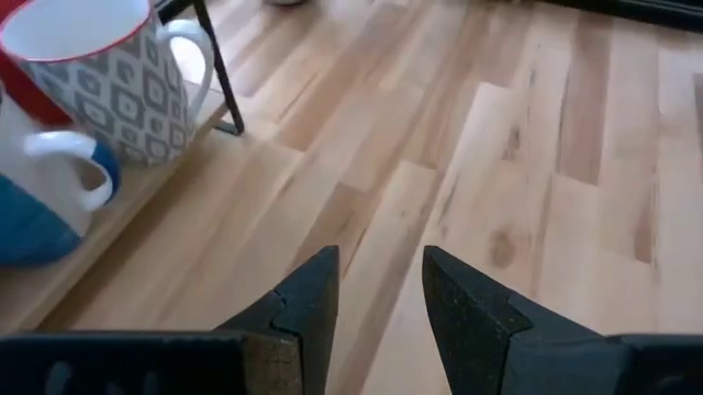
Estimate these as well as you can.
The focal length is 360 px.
Question: Where, right or left, would the grey-patterned white mug at (x=49, y=31) be in a top-bottom flipped copy of the picture?
Answer: left

Question: Which of the blue mug at (x=47, y=203) or the grey-patterned white mug at (x=49, y=31) has the larger y coordinate if y increases upward in the image?
Answer: the grey-patterned white mug

Question: Seen from the camera, to align the gripper with the blue mug at (x=47, y=203), should I move the blue mug at (x=47, y=203) left or right?
Answer: right

